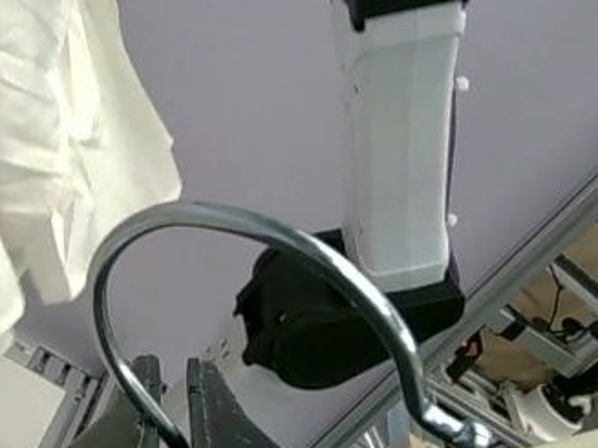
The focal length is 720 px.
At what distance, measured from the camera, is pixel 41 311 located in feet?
2.845

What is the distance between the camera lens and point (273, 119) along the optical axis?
76.3cm

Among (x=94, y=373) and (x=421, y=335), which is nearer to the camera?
(x=421, y=335)

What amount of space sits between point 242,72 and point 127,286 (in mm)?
302

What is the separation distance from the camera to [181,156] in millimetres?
782

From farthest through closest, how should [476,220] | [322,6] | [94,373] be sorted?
[94,373] → [476,220] → [322,6]

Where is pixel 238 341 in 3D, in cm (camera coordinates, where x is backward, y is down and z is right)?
(-49.3, 8.2, -4.2)

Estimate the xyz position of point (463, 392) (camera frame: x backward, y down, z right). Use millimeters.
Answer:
(-1426, 330, 317)

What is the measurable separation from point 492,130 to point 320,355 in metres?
0.396

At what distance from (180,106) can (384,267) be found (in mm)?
389

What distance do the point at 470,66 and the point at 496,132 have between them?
0.246 feet

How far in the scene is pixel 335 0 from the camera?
0.380m

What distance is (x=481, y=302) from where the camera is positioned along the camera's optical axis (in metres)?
0.855

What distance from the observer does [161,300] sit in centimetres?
87.2

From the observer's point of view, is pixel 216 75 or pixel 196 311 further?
pixel 196 311

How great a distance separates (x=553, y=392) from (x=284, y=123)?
96.3cm

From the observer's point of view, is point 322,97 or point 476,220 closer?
point 322,97

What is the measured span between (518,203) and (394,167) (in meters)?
0.432

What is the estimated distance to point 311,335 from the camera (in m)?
0.449

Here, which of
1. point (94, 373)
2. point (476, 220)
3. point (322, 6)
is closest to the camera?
point (322, 6)

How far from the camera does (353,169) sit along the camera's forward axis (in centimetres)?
42.0

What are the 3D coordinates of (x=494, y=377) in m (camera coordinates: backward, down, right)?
(-1.492, 0.313, 0.392)

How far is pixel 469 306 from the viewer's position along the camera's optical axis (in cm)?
86.0
